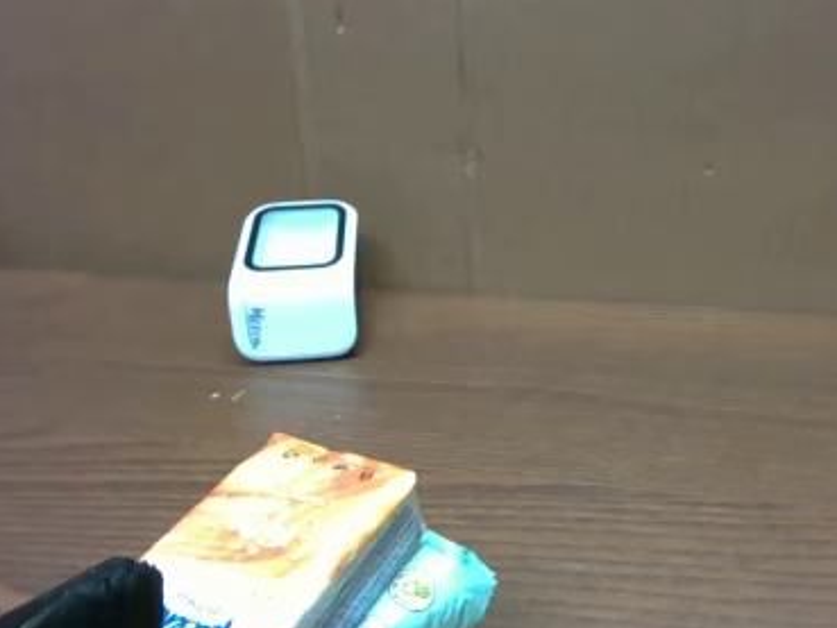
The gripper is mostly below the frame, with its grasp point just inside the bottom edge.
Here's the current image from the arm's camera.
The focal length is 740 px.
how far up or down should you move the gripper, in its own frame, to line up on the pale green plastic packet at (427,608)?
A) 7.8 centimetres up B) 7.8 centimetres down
B) 7.8 centimetres down
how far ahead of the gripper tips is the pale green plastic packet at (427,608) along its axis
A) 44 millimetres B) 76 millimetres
B) 76 millimetres
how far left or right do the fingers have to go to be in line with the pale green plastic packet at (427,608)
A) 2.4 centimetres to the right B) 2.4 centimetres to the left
B) 2.4 centimetres to the left
